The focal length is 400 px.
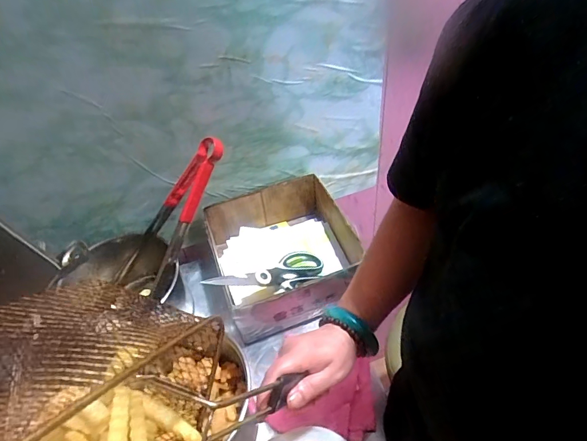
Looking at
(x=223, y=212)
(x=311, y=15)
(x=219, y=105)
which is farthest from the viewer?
(x=223, y=212)

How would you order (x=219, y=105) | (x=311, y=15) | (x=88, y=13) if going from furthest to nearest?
(x=219, y=105) > (x=311, y=15) > (x=88, y=13)

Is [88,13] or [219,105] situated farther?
[219,105]

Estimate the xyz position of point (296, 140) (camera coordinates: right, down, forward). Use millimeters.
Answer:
(5, -130, 645)

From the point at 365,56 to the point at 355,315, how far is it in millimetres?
379

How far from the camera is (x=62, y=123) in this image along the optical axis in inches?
20.15

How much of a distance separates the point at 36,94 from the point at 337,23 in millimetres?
387

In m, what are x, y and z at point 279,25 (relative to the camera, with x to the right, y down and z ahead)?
(-0.018, -0.252, 0.513)

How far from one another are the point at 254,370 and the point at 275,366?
8.69 inches

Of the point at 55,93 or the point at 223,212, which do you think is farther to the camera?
the point at 223,212

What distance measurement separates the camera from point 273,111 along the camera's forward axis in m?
0.59

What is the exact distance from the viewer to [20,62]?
45.3 cm

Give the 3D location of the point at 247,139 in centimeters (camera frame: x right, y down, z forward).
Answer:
(-7.1, -12.5, 61.1)

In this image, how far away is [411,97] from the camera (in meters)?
0.67

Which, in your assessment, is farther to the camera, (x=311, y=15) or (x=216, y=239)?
(x=216, y=239)

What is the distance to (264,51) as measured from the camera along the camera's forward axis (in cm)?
53.1

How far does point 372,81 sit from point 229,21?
23.7 cm

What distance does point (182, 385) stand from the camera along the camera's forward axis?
294 mm

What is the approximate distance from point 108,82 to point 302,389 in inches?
17.01

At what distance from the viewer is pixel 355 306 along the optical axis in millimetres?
421

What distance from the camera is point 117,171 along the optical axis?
1.897 ft

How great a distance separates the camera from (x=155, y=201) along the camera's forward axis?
63.1 centimetres

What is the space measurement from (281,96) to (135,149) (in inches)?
8.82
